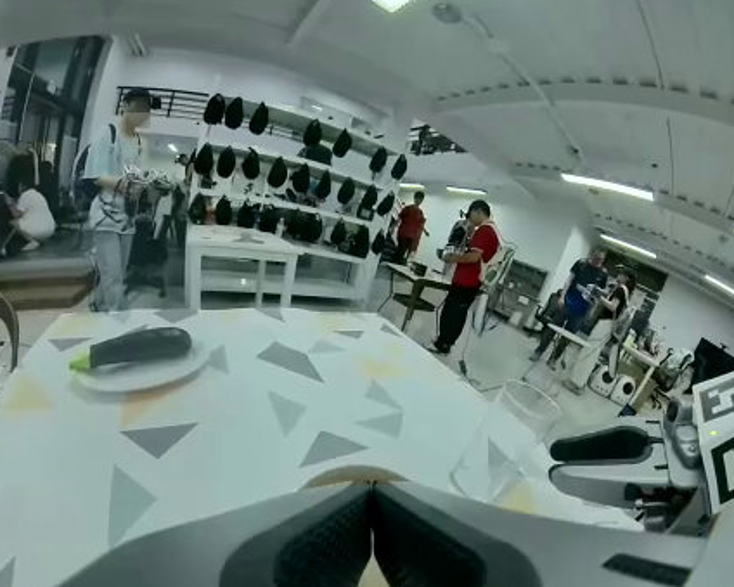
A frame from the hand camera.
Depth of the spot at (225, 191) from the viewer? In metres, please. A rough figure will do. 2.0
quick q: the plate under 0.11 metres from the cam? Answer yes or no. no
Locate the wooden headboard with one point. not in view
